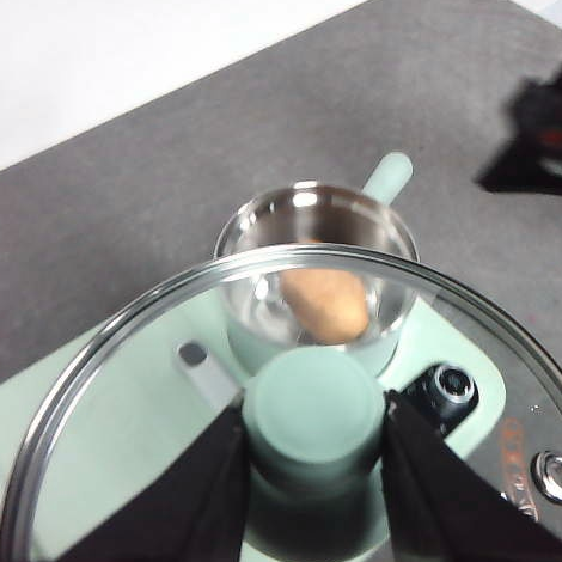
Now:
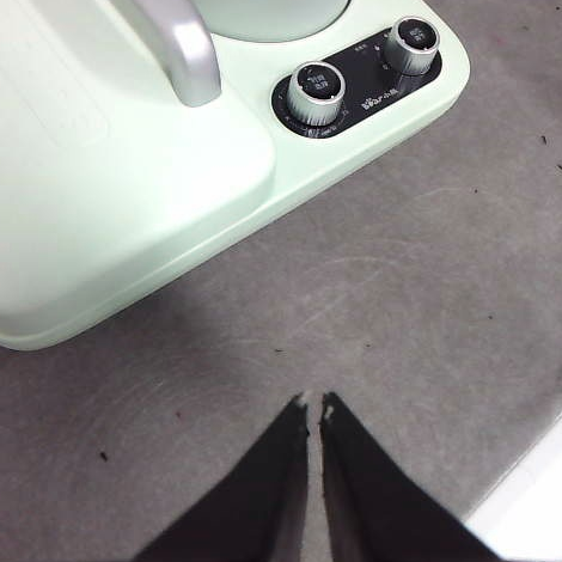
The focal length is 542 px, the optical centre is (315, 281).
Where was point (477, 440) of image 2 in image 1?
out of view
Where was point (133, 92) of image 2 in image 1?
hidden
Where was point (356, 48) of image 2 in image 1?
[406, 393]
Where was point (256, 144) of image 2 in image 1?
hidden
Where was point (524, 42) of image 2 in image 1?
[553, 322]
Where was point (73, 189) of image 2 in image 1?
out of view
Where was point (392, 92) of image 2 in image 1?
[440, 432]
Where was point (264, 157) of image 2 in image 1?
hidden
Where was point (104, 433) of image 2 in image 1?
out of view
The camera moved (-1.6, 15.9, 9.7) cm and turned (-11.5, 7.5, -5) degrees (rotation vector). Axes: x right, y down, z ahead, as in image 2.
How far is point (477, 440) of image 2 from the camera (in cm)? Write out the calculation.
Same point in image 1: out of view, so can't triangulate
Depth by eye ≈ 33.8 cm
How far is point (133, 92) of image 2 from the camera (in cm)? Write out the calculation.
Same point in image 1: hidden, so can't triangulate
Depth by eye ≈ 27.8 cm
